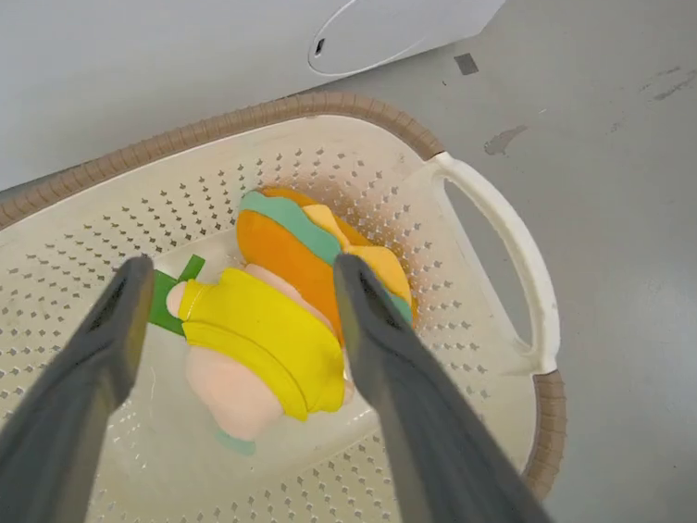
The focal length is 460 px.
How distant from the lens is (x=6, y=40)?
18.4cm

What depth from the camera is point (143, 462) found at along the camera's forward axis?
332 millimetres

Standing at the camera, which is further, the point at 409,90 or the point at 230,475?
the point at 409,90

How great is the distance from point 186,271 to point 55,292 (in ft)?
0.312

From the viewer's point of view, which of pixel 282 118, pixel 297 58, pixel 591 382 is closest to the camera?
pixel 282 118

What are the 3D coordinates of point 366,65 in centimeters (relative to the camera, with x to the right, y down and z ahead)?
(1.3, -15.9, 37.0)

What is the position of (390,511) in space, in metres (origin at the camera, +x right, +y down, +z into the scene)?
(0.021, 0.137, 0.260)

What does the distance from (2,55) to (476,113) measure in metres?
0.378

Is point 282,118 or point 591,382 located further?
point 591,382

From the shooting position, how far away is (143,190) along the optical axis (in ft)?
0.804

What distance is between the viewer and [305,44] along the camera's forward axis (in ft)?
0.995

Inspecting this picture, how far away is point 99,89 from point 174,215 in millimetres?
92

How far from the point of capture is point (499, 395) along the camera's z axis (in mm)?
259

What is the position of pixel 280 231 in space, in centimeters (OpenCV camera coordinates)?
(-4.6, -1.9, 29.5)

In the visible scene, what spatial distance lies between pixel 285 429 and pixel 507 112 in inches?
13.46

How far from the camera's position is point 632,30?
0.484 meters

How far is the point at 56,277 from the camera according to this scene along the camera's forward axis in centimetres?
27.7

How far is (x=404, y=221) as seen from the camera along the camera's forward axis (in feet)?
0.958

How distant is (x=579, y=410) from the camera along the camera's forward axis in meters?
0.407

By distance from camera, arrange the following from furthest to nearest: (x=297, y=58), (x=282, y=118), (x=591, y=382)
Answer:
(x=591, y=382) > (x=297, y=58) > (x=282, y=118)

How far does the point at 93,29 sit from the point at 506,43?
15.12 inches

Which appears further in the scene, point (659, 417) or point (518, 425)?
point (659, 417)
